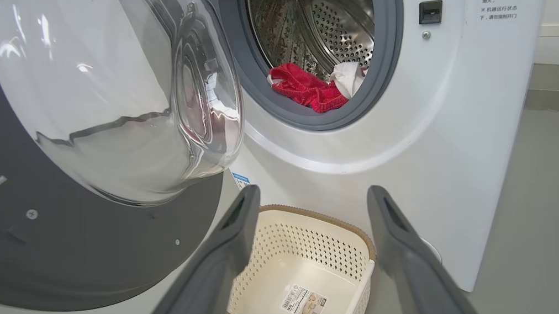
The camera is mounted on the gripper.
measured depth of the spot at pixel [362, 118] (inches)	15.8
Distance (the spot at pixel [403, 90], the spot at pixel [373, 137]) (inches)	3.4
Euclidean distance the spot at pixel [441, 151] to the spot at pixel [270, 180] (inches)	15.2
